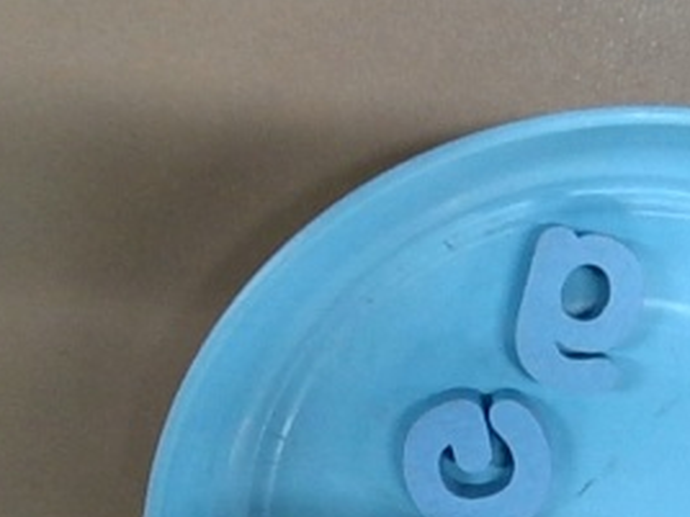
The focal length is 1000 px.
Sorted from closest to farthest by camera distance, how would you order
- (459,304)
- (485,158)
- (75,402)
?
(485,158), (459,304), (75,402)

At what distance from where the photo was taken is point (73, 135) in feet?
0.705

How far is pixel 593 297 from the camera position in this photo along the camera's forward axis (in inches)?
7.80

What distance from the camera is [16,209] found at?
8.63 inches

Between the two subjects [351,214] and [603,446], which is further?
[603,446]

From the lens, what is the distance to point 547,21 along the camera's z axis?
19.7 centimetres

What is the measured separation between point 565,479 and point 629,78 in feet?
0.275

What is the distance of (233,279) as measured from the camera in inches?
8.47

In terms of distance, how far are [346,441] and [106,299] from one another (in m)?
0.058

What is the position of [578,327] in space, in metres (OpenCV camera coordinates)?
(0.047, 0.014, 0.195)

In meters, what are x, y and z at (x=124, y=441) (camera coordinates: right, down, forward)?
(-0.048, 0.040, 0.225)

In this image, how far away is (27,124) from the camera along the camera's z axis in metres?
0.216

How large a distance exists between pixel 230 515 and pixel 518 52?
11.0cm

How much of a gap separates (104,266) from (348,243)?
2.31 inches

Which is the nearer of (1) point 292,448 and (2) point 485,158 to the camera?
(2) point 485,158

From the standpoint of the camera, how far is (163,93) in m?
0.211

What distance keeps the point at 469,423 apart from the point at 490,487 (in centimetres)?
1.6

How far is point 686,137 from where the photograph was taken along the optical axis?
6.94 inches

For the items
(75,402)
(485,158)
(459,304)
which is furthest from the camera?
(75,402)

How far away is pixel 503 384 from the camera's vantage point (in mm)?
204

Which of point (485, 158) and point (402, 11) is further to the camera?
point (402, 11)

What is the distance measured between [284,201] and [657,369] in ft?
0.276

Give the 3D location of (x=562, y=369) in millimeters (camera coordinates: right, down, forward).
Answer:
(44, 22, 198)
